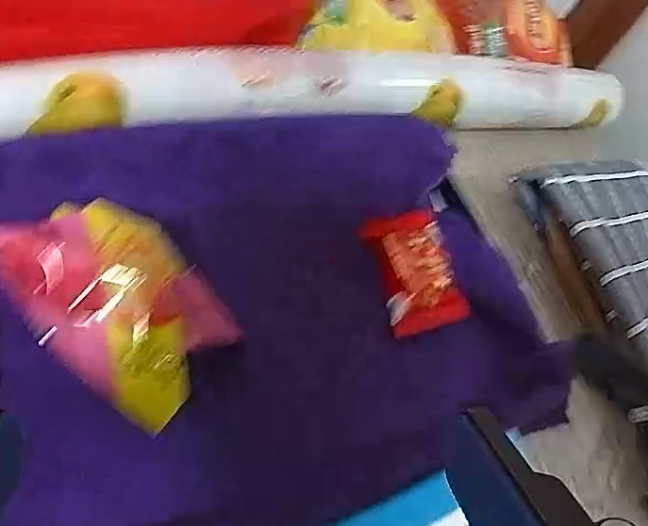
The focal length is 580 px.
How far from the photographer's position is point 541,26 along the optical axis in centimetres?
54.6

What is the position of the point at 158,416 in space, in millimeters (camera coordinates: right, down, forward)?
(-58, 55, 197)

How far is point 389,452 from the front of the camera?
0.913 ft

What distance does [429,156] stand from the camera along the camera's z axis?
366 mm

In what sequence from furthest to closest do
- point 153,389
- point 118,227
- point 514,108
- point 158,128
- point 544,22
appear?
point 544,22, point 514,108, point 158,128, point 118,227, point 153,389

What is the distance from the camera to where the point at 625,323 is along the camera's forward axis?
1.243 ft

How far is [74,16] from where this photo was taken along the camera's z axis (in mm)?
274

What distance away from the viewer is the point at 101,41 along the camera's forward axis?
11.63 inches

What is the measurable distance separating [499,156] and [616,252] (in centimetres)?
13.0

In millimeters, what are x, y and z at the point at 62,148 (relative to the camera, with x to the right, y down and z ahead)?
(-127, -57, 259)

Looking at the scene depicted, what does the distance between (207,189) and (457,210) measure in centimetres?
15.9

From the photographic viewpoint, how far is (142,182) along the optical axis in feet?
0.96

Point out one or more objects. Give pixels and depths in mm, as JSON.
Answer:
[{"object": "pink-yellow packet", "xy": [114, 300], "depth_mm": 199}]

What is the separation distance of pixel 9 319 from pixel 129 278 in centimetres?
7.9

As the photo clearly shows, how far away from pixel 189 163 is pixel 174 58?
2.26 inches

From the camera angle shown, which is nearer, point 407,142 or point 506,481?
point 506,481

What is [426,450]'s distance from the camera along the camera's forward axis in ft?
0.90

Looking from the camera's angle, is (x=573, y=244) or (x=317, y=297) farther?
(x=573, y=244)
